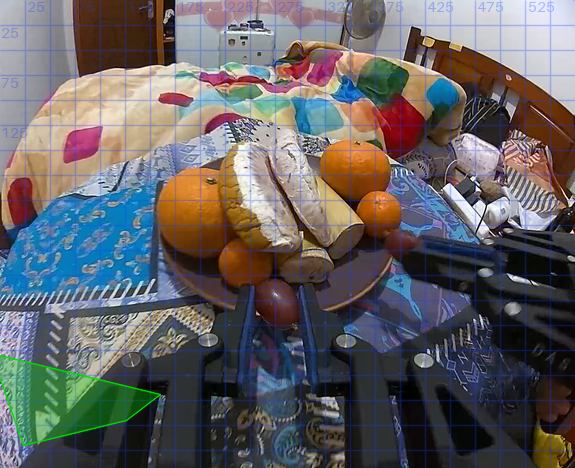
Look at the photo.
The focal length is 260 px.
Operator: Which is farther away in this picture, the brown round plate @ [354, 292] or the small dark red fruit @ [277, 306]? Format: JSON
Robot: {"result": "brown round plate"}
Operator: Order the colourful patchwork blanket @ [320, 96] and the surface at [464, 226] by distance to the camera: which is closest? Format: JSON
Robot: {"result": "surface at [464, 226]"}
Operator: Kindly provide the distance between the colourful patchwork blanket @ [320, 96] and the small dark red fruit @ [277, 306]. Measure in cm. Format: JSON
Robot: {"result_cm": 62.2}
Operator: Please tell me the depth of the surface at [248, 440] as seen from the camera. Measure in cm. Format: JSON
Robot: {"result_cm": 10.4}
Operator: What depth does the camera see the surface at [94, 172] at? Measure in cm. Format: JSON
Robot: {"result_cm": 34.8}
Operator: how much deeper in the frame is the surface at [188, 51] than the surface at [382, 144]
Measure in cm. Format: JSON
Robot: {"result_cm": 88.7}
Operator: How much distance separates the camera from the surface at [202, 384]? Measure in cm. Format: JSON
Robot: {"result_cm": 6.0}
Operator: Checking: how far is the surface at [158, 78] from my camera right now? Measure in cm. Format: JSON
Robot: {"result_cm": 60.7}
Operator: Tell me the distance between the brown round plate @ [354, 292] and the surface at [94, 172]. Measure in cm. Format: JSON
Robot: {"result_cm": 45.2}
